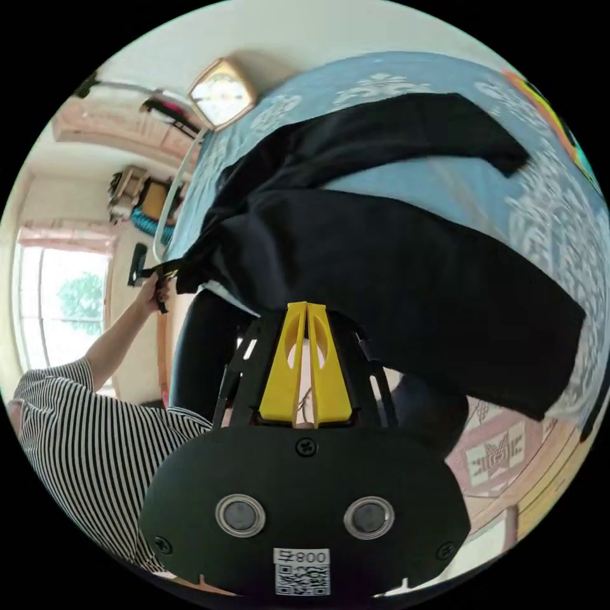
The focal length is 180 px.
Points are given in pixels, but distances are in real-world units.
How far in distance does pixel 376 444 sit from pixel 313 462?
0.02 meters

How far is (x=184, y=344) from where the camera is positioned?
426mm

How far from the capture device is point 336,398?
66mm

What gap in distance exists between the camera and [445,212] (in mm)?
180

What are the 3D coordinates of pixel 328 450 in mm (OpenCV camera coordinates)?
(6, 41, 43)

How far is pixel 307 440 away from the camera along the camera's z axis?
0.05 meters

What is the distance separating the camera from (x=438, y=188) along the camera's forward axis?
0.17 meters

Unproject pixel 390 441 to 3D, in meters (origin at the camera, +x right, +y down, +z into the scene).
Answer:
(0.026, 0.042, 0.044)

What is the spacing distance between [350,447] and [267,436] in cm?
2.6

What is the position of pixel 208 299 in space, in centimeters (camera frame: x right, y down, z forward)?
(-29.5, -3.3, 48.0)

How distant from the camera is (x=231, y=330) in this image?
49.3cm

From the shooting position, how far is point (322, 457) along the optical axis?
42 millimetres

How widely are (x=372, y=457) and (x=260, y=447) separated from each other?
0.111 feet

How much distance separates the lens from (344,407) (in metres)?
0.06

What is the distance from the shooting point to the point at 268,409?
6.1cm
